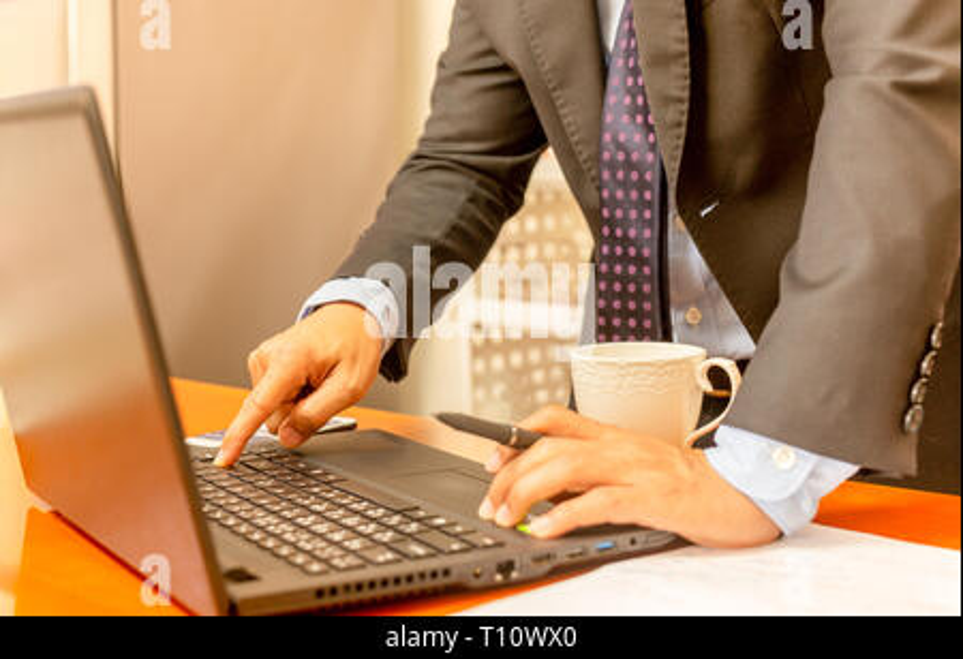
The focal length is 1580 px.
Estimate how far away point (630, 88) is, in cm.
135.8
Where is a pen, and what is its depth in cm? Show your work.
Location: (493, 431)
Endpoints: (437, 416), (536, 441)
Size in pixels = √((536 − 437)² + (441 − 416)²) = 102 px
Physical size ≈ 6.2 cm
Depth = focal length × physical size / size in pixels = 1580 × 6.2 / 102 = 96.0 cm
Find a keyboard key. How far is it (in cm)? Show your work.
Location: (377, 497)
Endpoints: (339, 484), (414, 508)
Size in pixels = √((414 − 339)² + (508 − 484)²) = 79 px
Physical size ≈ 4.8 cm
Depth = focal length × physical size / size in pixels = 1580 × 4.8 / 79 = 96.0 cm
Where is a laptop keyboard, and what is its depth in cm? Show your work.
Location: (324, 516)
Endpoints: (197, 484), (501, 544)
Size in pixels = √((501 − 197)² + (544 − 484)²) = 310 px
Physical size ≈ 18.4 cm
Depth = focal length × physical size / size in pixels = 1580 × 18.4 / 310 = 93.8 cm
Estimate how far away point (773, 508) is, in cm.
94.8
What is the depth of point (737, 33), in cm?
122.4
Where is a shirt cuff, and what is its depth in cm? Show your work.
Location: (777, 476)
Endpoints: (709, 450), (824, 495)
Size in pixels = √((824 − 709)² + (495 − 450)²) = 123 px
Physical size ≈ 7.5 cm
Depth = focal length × physical size / size in pixels = 1580 × 7.5 / 123 = 96.3 cm
